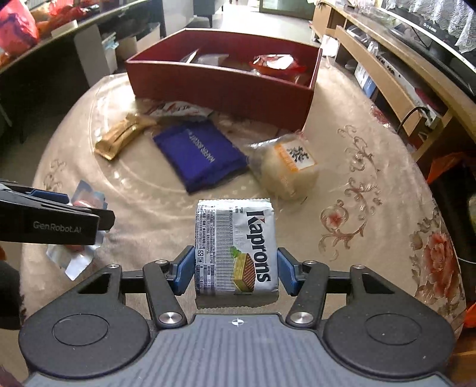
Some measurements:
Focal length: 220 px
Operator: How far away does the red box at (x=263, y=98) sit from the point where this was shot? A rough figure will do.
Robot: Around 24 centimeters.
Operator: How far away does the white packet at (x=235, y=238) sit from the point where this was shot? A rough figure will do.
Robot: Around 13 centimeters.
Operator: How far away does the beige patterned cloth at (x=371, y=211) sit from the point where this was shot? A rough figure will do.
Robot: Around 22 centimeters.
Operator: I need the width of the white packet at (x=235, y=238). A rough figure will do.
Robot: I'd put it at 5 centimeters.
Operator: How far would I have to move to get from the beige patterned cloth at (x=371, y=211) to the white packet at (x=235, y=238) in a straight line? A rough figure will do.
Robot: Roughly 17 centimeters.
